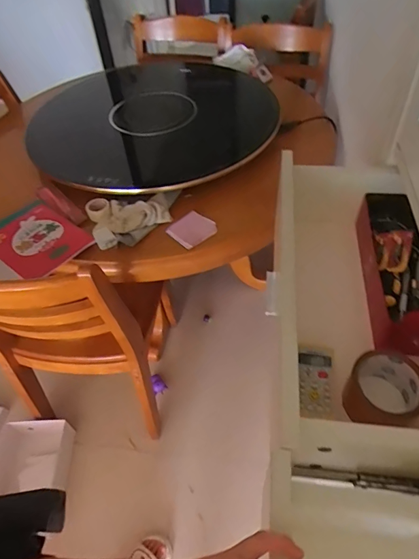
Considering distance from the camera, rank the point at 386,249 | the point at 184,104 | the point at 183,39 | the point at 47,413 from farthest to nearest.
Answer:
1. the point at 183,39
2. the point at 47,413
3. the point at 184,104
4. the point at 386,249

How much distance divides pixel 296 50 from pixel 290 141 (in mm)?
574

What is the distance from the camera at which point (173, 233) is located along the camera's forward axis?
2.972 ft

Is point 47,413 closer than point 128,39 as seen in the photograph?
Yes

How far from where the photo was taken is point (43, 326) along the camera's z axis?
890 millimetres

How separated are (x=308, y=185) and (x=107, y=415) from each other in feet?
3.332

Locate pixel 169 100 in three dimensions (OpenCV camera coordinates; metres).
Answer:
(-0.112, -0.495, 1.068)

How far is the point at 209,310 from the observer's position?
156.1cm

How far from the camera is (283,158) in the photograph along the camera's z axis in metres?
0.675

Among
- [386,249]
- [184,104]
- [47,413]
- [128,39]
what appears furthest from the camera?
[128,39]

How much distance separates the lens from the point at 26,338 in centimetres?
98.0

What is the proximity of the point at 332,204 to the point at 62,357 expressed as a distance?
80.5cm

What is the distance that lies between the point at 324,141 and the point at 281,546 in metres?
1.123

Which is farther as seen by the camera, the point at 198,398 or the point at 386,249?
the point at 198,398

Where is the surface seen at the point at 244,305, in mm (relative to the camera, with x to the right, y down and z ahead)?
(140, 102, 1566)

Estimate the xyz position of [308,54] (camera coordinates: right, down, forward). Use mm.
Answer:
(386, -877, 1501)

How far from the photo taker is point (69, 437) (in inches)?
54.61

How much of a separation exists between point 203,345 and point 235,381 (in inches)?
8.28

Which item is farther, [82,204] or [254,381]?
[254,381]

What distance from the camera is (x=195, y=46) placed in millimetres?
1486

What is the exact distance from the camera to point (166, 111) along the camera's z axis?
1.079 meters

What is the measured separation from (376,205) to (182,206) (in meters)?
0.449

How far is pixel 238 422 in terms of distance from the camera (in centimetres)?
164.4
